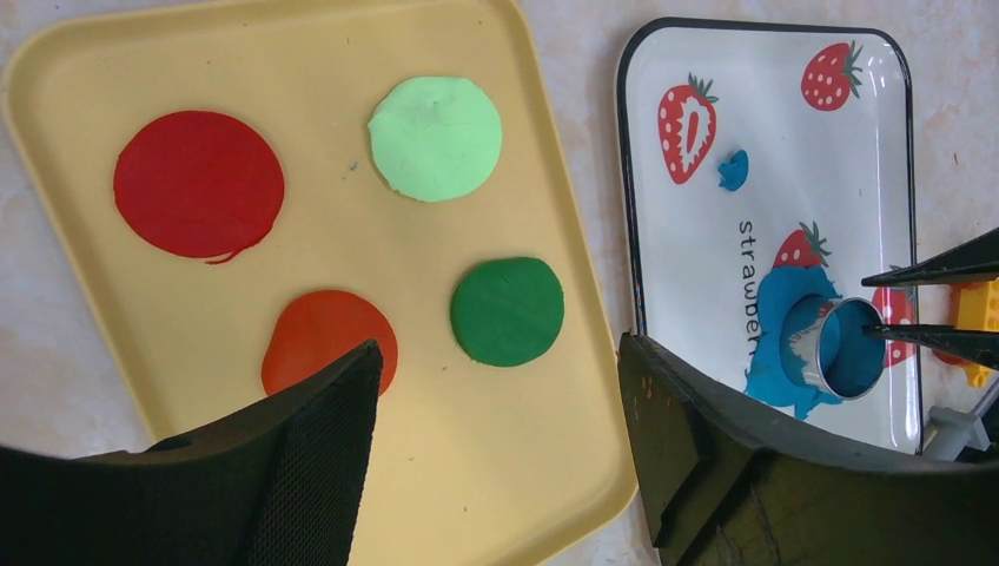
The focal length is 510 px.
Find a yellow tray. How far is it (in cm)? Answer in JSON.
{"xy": [501, 474], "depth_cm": 28.0}
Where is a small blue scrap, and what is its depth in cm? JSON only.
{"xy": [733, 170], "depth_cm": 33.2}
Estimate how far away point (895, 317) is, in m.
0.399
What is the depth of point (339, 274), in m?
0.242
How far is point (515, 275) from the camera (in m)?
0.273
